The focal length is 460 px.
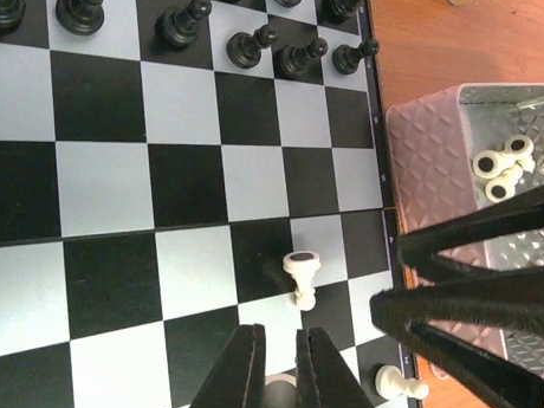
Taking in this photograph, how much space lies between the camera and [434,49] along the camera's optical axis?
322 millimetres

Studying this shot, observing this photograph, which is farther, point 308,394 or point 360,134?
point 360,134

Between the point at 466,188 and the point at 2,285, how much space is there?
211 millimetres

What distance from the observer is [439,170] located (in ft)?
0.827

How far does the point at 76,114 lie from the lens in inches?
6.17

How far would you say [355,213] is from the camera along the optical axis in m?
0.232

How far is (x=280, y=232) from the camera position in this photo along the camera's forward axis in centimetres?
20.3

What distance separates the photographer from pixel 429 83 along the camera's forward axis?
313 millimetres

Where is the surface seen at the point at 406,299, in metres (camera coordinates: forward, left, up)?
(0.163, -0.047, -0.034)

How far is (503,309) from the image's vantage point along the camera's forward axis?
5.32 inches

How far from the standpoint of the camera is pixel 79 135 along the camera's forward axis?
15.7cm

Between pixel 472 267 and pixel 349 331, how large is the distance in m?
0.064

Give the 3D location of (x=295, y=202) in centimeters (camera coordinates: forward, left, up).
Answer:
(20.9, -1.0, 0.1)

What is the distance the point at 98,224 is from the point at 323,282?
105 mm

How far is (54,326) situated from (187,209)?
0.196 feet

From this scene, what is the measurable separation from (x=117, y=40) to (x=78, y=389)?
0.120 m

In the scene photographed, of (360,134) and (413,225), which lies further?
(413,225)

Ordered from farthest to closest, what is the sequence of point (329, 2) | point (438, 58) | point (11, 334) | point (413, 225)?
point (438, 58), point (413, 225), point (329, 2), point (11, 334)

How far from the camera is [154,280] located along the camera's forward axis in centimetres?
16.7

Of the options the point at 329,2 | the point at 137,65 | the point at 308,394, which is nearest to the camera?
the point at 308,394

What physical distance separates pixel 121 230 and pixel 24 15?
0.255 ft

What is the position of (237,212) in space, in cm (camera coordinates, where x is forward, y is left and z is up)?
(19.1, 1.4, -0.3)

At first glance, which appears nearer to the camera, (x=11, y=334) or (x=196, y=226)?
(x=11, y=334)
